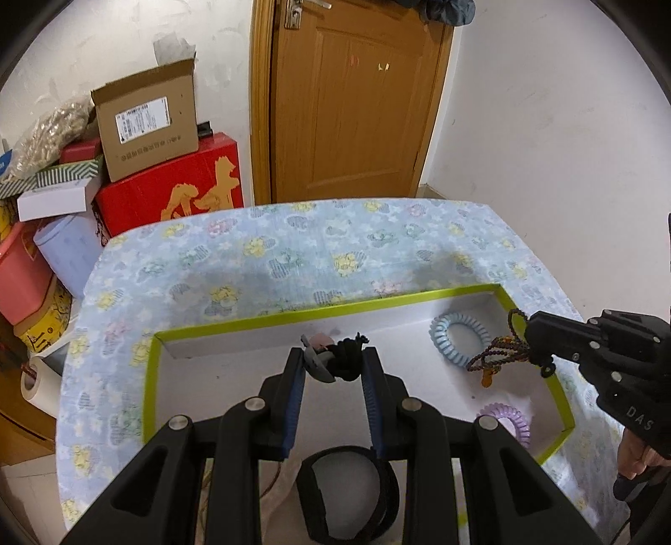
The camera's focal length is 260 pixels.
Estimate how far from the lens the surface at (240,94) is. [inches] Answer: 22.8 in
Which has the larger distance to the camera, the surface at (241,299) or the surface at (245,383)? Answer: The surface at (241,299)
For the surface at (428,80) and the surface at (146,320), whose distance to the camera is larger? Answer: The surface at (428,80)
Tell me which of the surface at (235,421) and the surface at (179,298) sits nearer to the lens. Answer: The surface at (235,421)
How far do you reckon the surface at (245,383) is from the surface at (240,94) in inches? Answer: 31.5 in
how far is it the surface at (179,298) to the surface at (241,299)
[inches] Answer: 2.3 in
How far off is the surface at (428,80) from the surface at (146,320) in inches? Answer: 52.1 in
